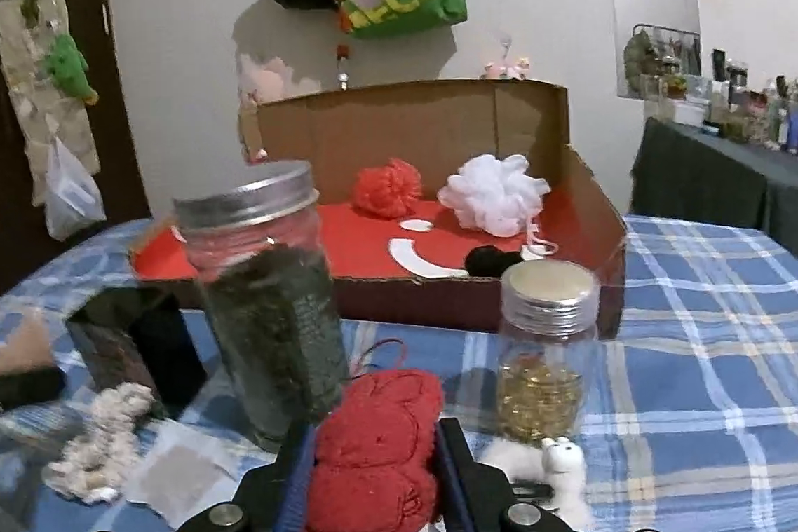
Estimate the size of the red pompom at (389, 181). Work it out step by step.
Actual size: about 6.3 cm
Opposite edges: (379, 217), (397, 159)
Apparent size = sqrt((397 - 379)^2 + (217 - 159)^2) = 61 px
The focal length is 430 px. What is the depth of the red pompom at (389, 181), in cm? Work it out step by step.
Depth = focal length * actual size / apparent size = 430 * 6.3 / 61 = 44.4 cm
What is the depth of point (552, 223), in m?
0.383
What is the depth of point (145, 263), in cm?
32.5
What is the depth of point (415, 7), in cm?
87.5
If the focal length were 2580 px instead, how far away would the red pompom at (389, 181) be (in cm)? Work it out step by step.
Depth = focal length * actual size / apparent size = 2580 * 6.3 / 61 = 266.5 cm
